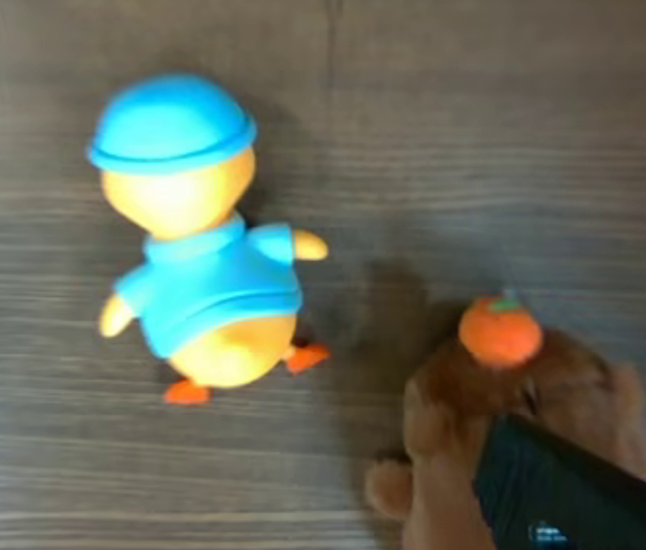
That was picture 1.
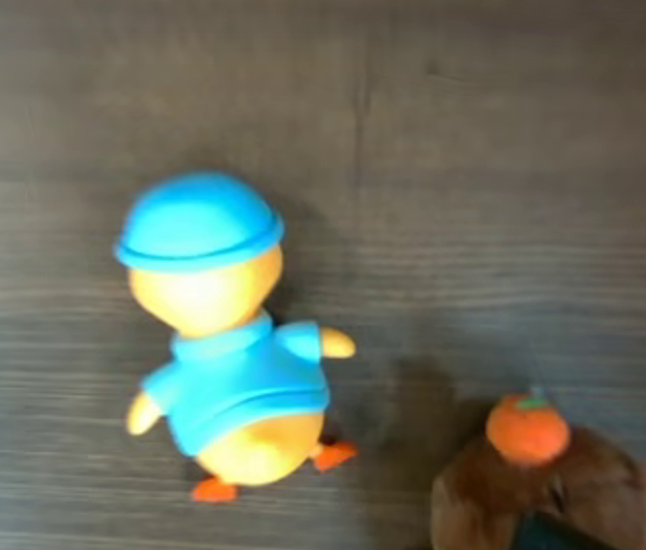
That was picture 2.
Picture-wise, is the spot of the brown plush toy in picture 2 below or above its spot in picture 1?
below
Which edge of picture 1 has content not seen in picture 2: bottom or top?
bottom
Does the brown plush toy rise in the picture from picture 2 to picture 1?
yes
